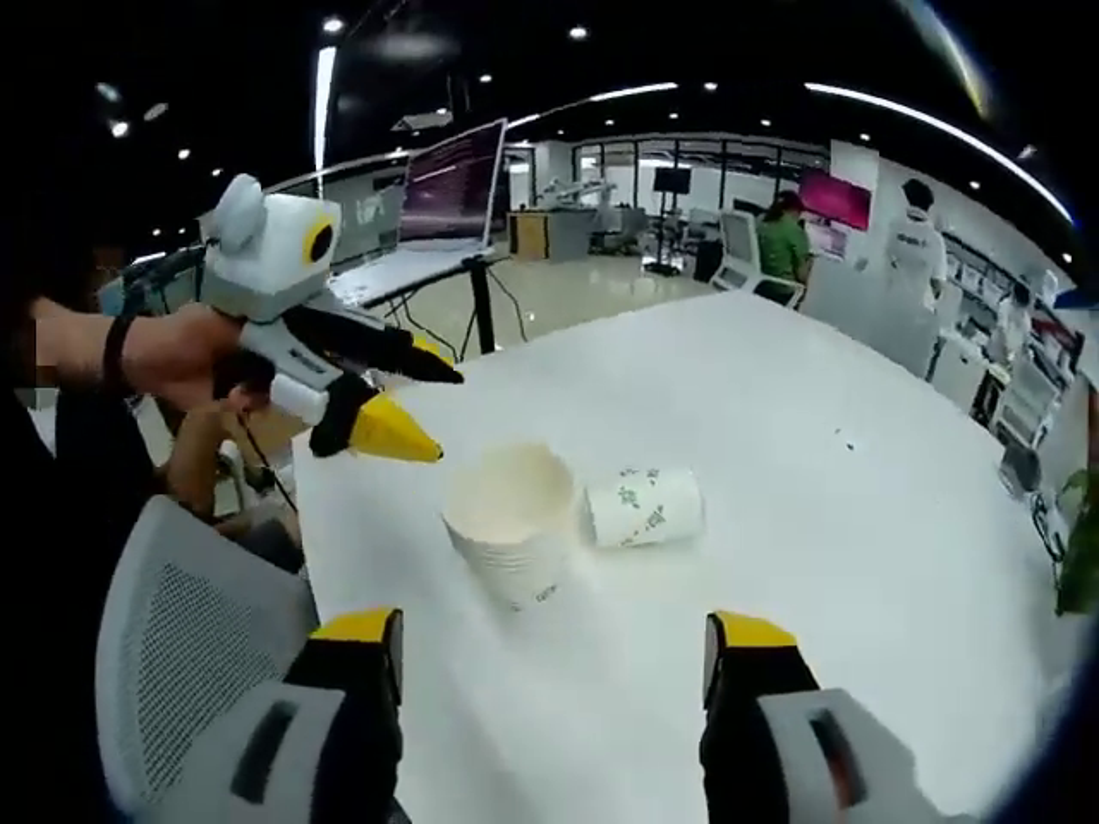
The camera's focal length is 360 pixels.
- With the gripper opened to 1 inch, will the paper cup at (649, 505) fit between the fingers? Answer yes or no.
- No
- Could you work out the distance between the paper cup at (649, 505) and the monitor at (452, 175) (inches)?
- 25.6 inches
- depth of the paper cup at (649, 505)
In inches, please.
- 9.9 inches
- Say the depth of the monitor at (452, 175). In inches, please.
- 20.4 inches
